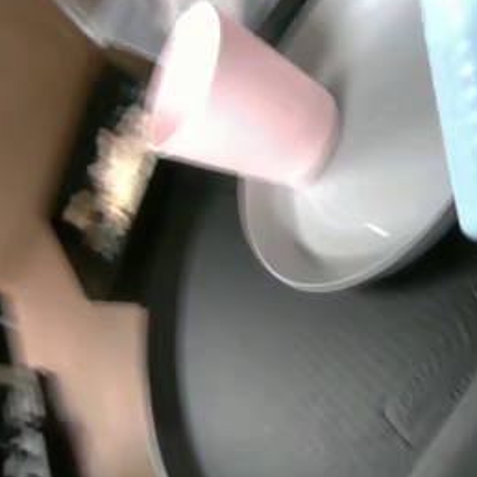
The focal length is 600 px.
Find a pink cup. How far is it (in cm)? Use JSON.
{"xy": [243, 113], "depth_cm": 28.5}
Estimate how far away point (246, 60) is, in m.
0.281
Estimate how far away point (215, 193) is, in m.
0.446
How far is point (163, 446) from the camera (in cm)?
39.4
